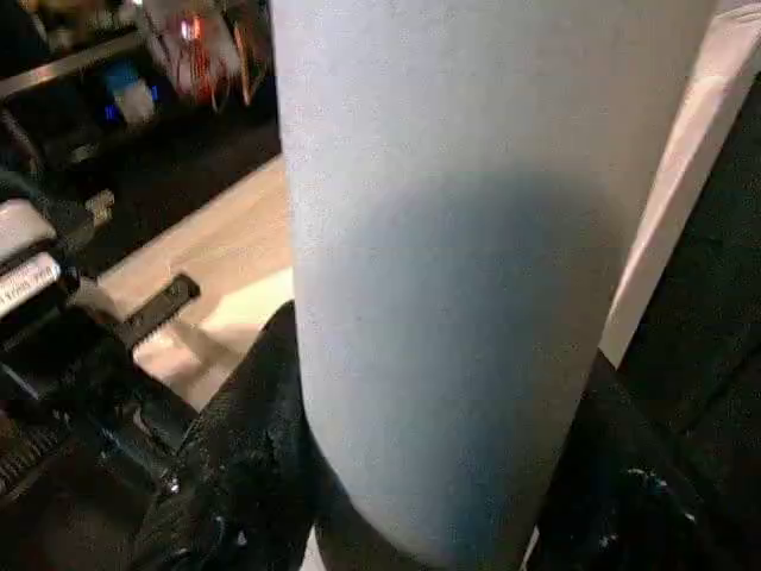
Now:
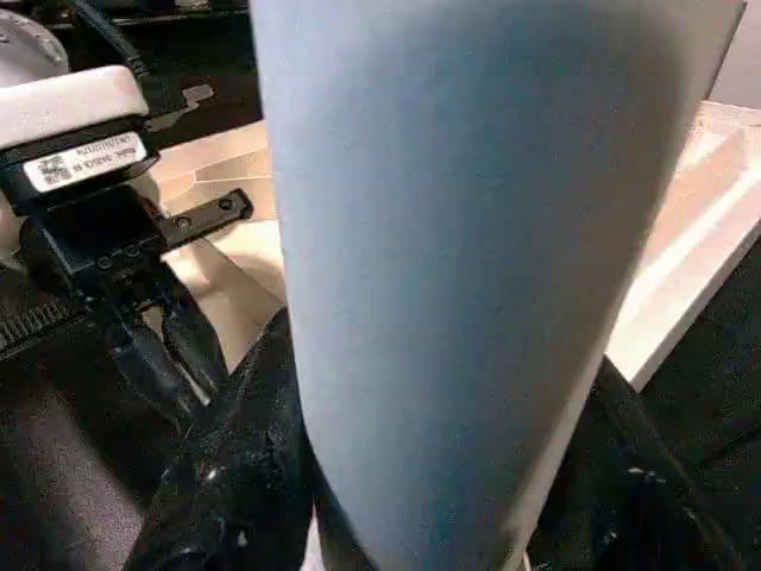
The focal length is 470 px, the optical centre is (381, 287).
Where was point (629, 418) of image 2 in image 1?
on the gripper
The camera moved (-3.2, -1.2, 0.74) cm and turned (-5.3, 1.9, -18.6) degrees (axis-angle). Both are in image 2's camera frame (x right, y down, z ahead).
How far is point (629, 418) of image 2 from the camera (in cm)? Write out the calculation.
In image 1: it moves with the camera, so can't triangulate
Depth ≈ 6.8 cm
